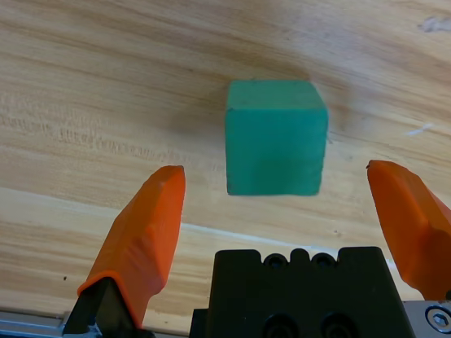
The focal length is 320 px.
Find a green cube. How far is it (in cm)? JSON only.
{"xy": [275, 149], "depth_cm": 12.9}
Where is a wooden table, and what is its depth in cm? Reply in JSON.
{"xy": [97, 57], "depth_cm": 14.9}
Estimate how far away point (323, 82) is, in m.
0.158
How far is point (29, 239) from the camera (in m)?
0.201
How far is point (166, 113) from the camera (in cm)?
16.3
